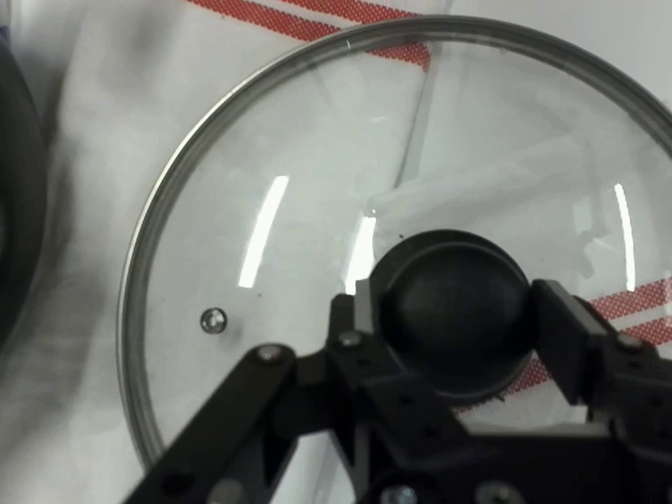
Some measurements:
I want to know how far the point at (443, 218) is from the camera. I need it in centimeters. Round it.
22
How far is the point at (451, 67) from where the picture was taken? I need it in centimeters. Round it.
23
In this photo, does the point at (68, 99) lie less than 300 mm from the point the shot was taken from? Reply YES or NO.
YES
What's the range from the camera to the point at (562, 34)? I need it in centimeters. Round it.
23
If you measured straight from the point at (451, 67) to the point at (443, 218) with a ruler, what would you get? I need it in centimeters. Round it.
7
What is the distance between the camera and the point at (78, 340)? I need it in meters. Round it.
0.21
